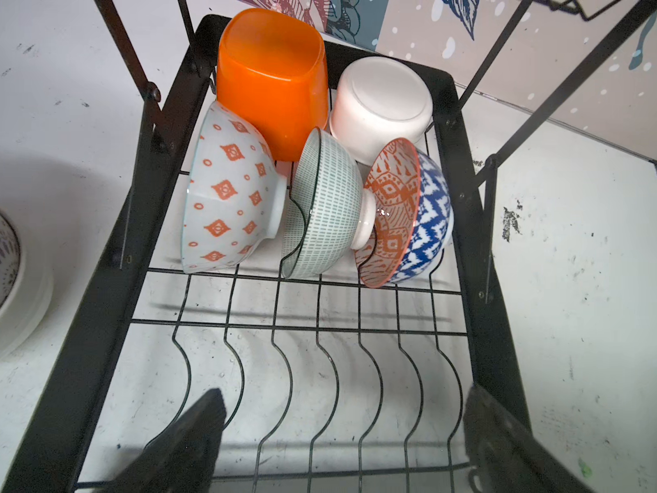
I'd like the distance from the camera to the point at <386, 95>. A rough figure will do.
27 centimeters

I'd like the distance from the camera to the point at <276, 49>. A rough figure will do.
23 centimeters

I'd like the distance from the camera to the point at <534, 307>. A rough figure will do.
29 centimeters

